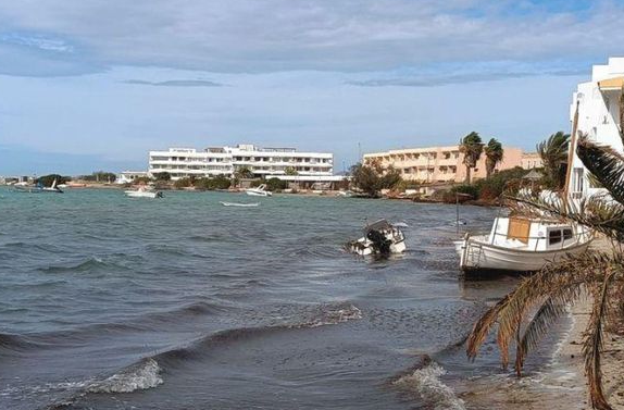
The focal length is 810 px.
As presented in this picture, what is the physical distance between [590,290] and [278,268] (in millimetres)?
22507

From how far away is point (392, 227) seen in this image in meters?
37.6

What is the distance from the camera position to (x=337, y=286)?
25561 mm

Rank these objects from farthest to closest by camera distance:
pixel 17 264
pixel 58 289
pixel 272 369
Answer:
pixel 17 264 > pixel 58 289 > pixel 272 369

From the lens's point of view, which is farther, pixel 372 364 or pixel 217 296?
pixel 217 296

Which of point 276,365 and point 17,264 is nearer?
point 276,365

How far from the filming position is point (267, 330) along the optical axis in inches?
662

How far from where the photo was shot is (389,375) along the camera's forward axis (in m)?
12.4

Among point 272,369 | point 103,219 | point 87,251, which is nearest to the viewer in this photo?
point 272,369

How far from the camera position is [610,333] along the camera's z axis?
1411 centimetres

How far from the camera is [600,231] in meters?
9.36

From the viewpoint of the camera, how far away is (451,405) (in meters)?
10.4

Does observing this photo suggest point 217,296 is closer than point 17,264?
Yes

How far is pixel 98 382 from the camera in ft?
39.2

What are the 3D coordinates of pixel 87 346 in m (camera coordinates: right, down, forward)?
(-4.15, 2.64, 15.12)

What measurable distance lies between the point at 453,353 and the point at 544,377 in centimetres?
250

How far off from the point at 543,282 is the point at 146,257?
2533 centimetres

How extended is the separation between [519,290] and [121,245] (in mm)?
30700

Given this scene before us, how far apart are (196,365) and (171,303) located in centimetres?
760

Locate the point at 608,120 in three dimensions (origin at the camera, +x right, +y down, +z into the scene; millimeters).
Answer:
(13522, -3844, 36519)

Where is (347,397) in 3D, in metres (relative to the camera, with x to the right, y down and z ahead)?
(0.50, 2.69, 11.12)

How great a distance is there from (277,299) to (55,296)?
5.74 m

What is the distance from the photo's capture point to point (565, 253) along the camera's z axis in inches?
377
